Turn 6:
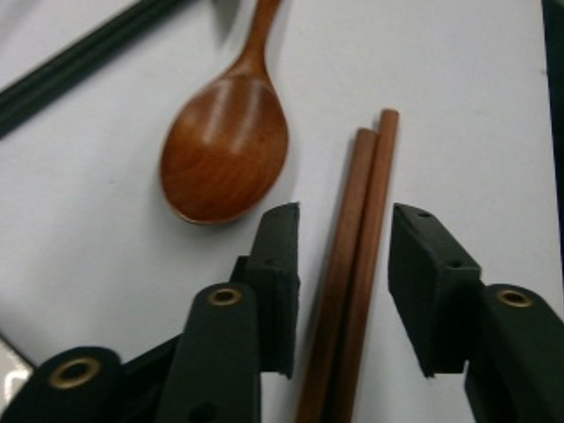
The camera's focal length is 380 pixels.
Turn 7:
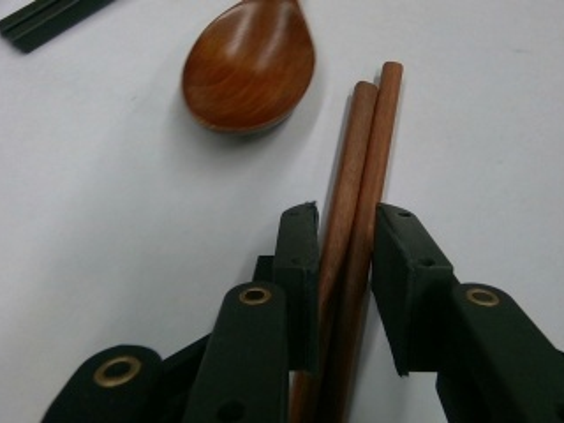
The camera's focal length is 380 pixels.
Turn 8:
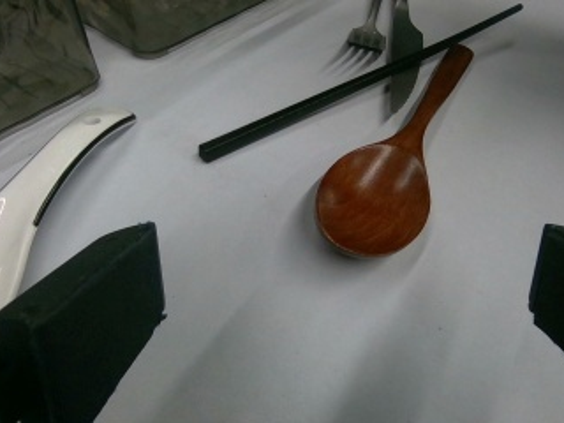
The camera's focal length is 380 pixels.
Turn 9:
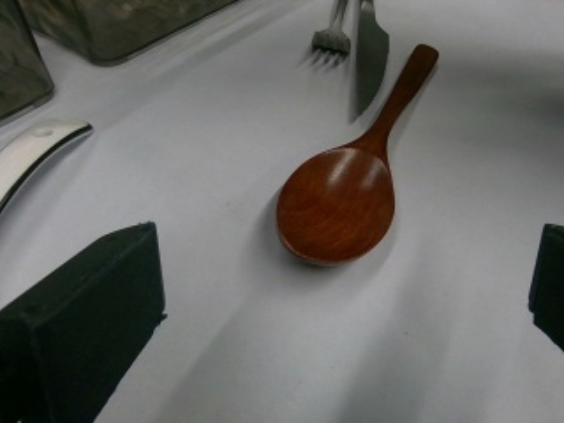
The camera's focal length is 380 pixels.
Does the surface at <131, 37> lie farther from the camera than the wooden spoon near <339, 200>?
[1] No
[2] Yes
[2] Yes
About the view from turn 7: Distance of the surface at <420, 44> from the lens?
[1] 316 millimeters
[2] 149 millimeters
[2] 149 millimeters
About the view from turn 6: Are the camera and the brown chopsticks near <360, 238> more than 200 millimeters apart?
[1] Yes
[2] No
[2] No
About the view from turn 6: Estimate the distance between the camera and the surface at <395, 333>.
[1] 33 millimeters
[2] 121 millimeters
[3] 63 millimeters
[2] 121 millimeters
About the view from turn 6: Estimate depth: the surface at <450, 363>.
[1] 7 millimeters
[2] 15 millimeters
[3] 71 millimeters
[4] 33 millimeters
[3] 71 millimeters
